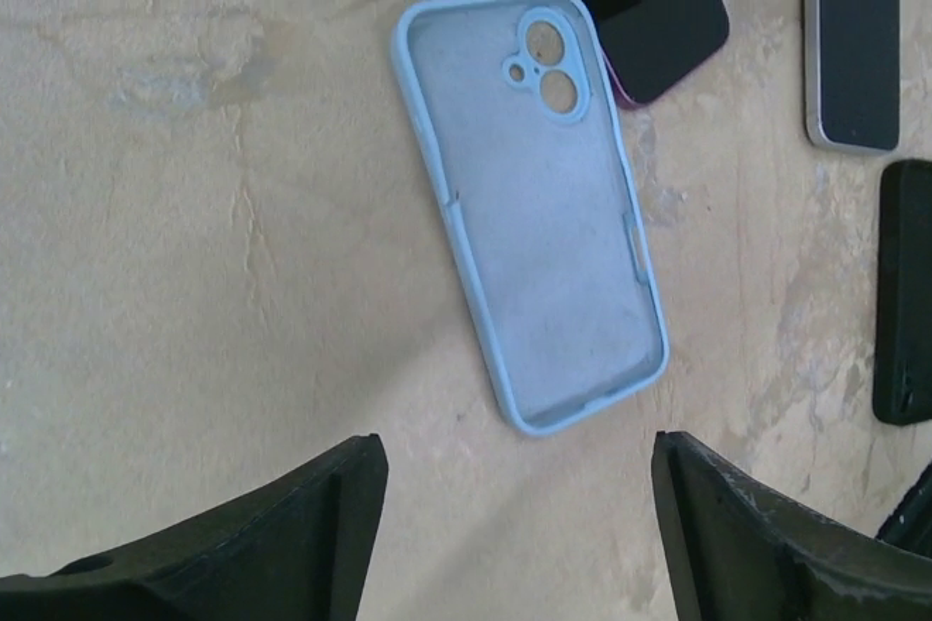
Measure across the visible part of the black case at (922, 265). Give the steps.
True size ≈ 15.2 cm
Edges: (917, 423), (926, 160)
Apparent size = √((926 − 917)² + (423 − 160)²) = 263 px
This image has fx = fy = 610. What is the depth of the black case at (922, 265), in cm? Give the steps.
Depth = focal length × true size ÷ apparent size = 610 × 15.2 ÷ 263 = 35.3 cm
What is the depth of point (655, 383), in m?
0.264
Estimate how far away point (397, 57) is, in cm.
19.4
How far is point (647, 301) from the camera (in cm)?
25.1
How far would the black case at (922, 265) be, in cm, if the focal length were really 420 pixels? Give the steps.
Depth = focal length × true size ÷ apparent size = 420 × 15.2 ÷ 263 = 24.3 cm
